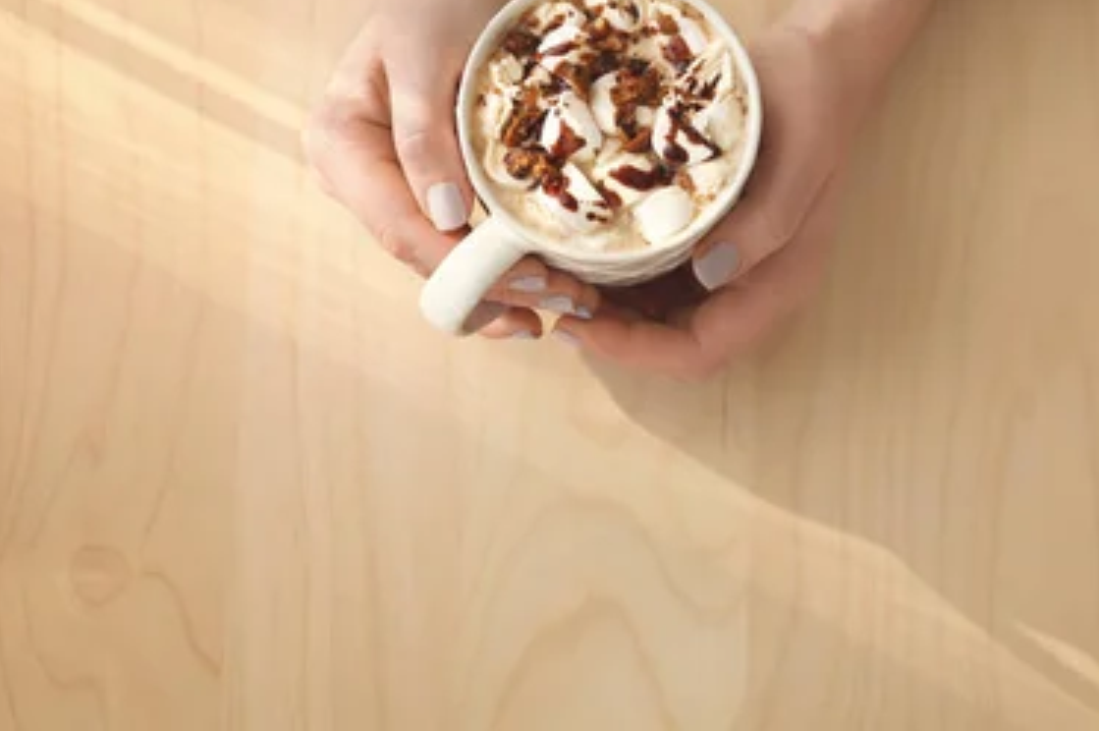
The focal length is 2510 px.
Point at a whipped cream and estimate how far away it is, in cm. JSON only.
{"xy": [611, 116], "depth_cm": 72.1}
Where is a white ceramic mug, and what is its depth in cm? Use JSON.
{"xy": [522, 240], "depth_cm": 71.9}
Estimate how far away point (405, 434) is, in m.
0.857
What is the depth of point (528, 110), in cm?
72.4
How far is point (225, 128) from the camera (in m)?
0.882
